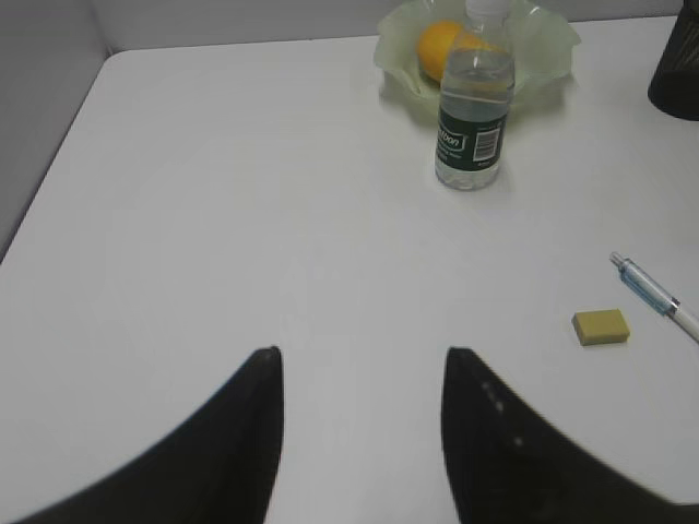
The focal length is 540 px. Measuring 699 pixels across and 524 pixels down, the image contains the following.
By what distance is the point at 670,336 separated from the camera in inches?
15.17

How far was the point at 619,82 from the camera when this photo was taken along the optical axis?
0.592 meters

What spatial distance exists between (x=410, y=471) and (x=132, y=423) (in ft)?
0.611

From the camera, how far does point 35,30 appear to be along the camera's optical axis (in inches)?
20.86

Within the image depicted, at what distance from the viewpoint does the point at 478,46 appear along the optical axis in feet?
1.349

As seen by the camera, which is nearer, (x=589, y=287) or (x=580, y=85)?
(x=589, y=287)

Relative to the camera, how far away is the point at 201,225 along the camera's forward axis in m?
0.481

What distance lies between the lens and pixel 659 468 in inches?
12.90

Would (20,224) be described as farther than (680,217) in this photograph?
Yes

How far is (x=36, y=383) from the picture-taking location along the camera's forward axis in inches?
15.20

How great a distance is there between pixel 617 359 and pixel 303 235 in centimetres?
25.9

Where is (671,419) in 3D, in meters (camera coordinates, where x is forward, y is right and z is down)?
(0.347, 0.206, 0.113)

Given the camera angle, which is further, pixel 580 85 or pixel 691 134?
pixel 580 85

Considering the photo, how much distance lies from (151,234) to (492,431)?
0.441 meters

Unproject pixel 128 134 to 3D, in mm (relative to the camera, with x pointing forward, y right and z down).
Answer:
(575, -235, -116)

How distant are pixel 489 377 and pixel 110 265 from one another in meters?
0.420

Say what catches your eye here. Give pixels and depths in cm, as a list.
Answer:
- eraser [601, 325]: 38.2 cm
- bottle [472, 121]: 43.7 cm
- pen [655, 298]: 40.0 cm

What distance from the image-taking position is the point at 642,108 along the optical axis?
55.9 cm
